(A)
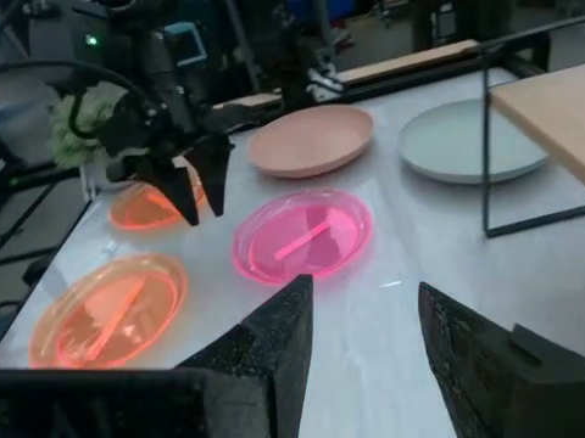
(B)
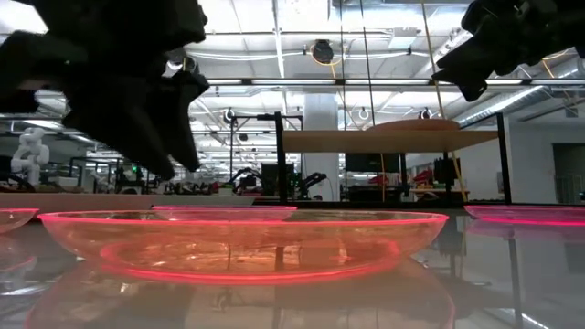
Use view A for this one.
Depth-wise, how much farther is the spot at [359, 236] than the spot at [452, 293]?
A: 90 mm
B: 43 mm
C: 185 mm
A
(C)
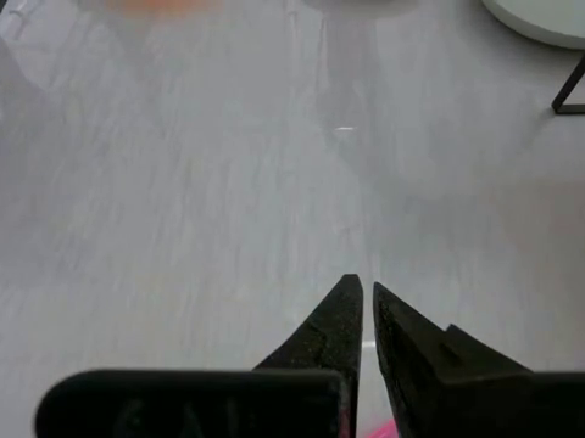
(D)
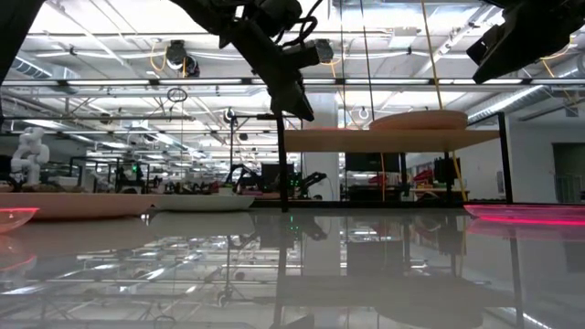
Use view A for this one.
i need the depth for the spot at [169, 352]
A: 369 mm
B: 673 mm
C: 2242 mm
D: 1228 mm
A
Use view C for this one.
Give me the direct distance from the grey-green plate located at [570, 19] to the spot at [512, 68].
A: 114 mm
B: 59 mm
A
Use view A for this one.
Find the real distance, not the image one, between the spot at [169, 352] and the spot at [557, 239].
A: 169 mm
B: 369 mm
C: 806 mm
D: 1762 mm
B
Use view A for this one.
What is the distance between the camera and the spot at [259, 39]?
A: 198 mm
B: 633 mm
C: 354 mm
B
